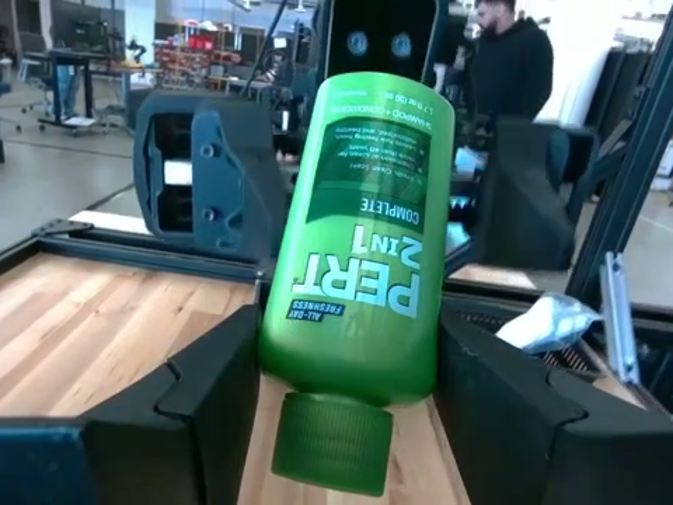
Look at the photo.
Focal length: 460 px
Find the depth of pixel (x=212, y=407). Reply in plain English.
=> Pixel (x=212, y=407) appears at a camera distance of 6.5 cm.
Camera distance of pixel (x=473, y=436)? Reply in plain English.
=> Pixel (x=473, y=436) appears at a camera distance of 8.3 cm.
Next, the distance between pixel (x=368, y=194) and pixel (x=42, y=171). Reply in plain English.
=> Measured in 3D, the distance from pixel (x=368, y=194) to pixel (x=42, y=171) is 433.1 cm.
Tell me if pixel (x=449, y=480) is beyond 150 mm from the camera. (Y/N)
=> Y
